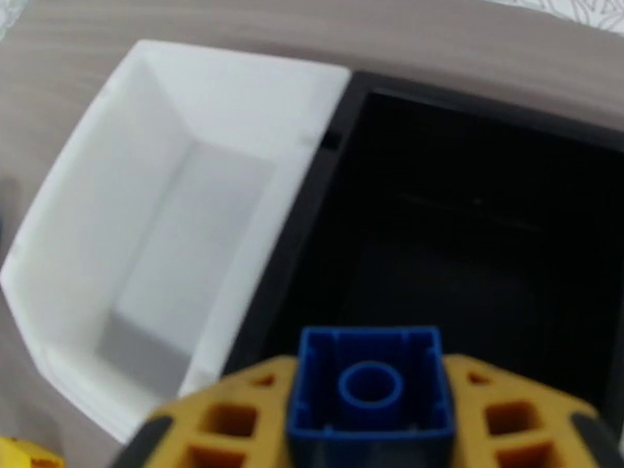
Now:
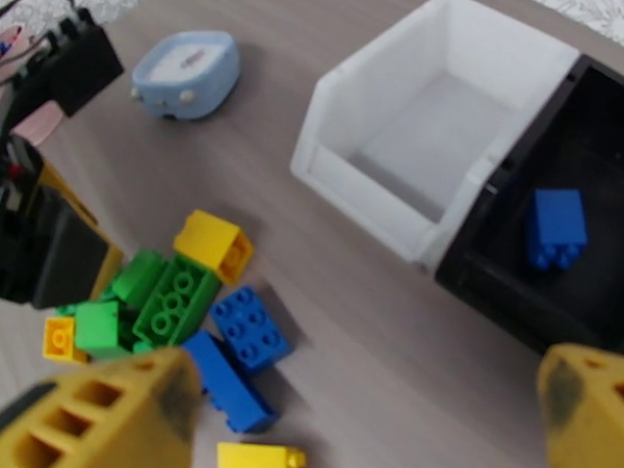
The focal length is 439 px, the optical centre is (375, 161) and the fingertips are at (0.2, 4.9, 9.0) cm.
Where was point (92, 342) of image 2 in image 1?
out of view
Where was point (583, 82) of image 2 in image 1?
[362, 129]
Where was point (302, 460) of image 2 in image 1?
out of view
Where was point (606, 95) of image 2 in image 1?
[419, 122]
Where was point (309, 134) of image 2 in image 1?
[28, 337]
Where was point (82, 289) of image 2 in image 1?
out of view
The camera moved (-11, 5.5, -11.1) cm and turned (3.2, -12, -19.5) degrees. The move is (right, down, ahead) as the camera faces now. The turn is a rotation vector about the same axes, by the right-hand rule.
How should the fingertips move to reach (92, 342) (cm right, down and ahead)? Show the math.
Same point in image 1: out of view, so can't triangulate
Depth by eye ≈ 21.6 cm
Right of the camera ≈ -18.4 cm
Down from the camera ≈ 11.7 cm
From the fingertips = (right, down, depth) - fingertips = (-18.4, 11.7, 21.6) - (0.2, 4.9, 9.0) = (-18.6, 6.8, 12.6) cm
Would the fingertips close on that exact spot? no
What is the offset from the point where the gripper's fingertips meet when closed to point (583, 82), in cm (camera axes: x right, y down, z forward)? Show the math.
Same point in image 1: (362, 129)
Lens distortion: too large to triangulate
Depth by eye ≈ 27.0 cm
Right of the camera ≈ 14.3 cm
Down from the camera ≈ -5.4 cm
From the fingertips = (right, down, depth) - fingertips = (14.3, -5.4, 27.0) - (0.2, 4.9, 9.0) = (14.1, -10.3, 18.0) cm
Would the fingertips close on that exact spot? no
